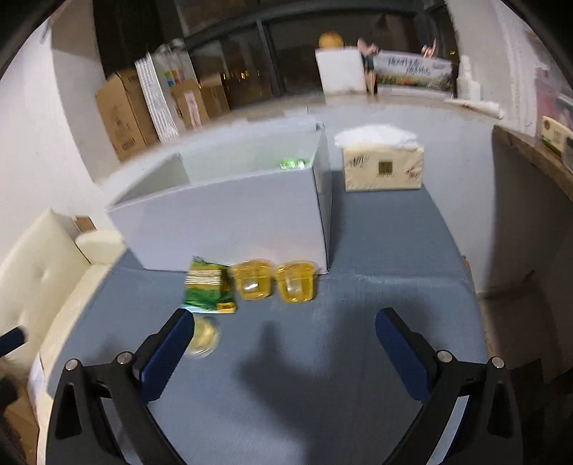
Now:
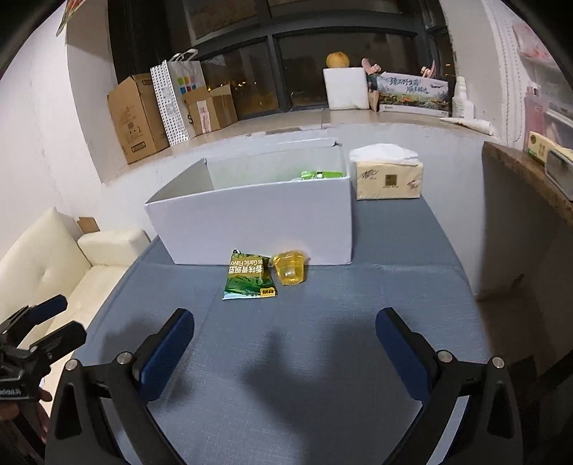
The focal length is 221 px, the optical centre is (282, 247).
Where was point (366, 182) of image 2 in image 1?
[355, 171]
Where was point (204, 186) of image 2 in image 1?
[178, 181]
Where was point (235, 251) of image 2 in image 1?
[195, 258]
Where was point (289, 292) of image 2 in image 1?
[251, 308]
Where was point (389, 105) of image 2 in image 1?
[387, 88]
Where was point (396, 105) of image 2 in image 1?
[395, 88]
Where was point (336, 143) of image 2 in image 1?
[318, 127]
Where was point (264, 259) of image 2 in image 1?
[223, 269]
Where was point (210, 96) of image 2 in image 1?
[198, 88]
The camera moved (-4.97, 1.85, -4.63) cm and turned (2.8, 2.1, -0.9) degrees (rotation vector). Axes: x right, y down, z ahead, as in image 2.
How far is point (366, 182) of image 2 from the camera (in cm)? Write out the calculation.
Same point in image 1: (355, 171)
Lens distortion: too large to triangulate
Depth by eye ~ 37.3 cm
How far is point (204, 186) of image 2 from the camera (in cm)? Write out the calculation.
Same point in image 1: (178, 181)
Lens distortion: too large to triangulate
Depth by eye ~ 43.4 cm
